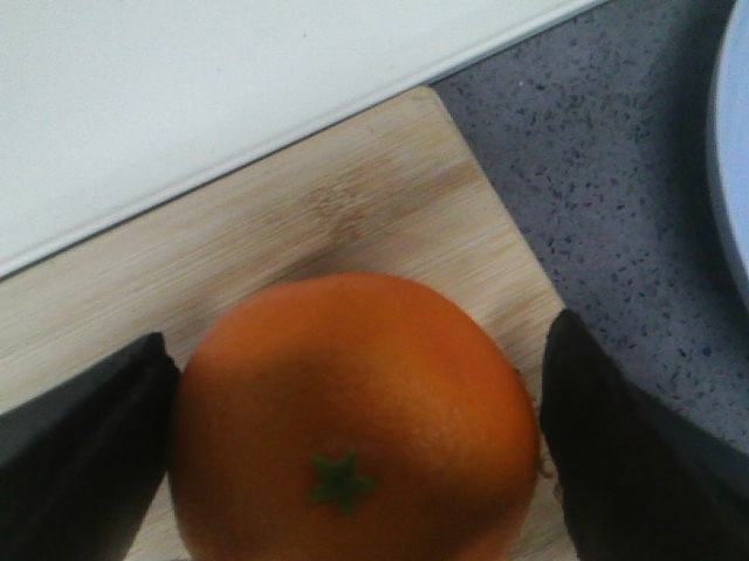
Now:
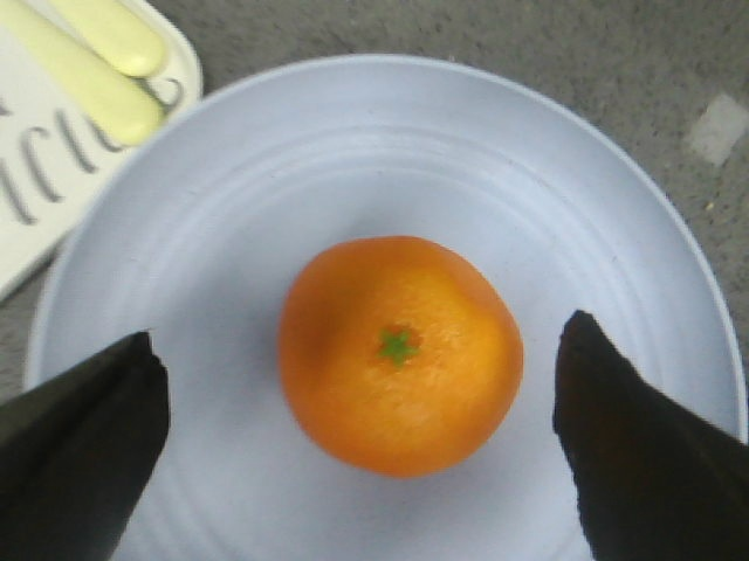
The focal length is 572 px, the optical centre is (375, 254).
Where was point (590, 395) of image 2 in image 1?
on the gripper
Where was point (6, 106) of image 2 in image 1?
out of view
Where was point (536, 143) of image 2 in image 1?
out of view
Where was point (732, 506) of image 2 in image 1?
on the gripper
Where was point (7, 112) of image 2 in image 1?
out of view
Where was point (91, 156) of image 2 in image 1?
out of view
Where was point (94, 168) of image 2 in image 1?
out of view
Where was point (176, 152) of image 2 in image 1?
out of view
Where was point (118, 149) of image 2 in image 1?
out of view
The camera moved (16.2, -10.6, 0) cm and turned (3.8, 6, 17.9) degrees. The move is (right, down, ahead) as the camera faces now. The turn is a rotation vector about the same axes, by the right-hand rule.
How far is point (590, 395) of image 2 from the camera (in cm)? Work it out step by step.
In image 1: it moves with the camera, so can't triangulate
Depth ≈ 9.3 cm
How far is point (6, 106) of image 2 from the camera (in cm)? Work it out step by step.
In image 1: out of view, so can't triangulate
Depth ≈ 22.4 cm
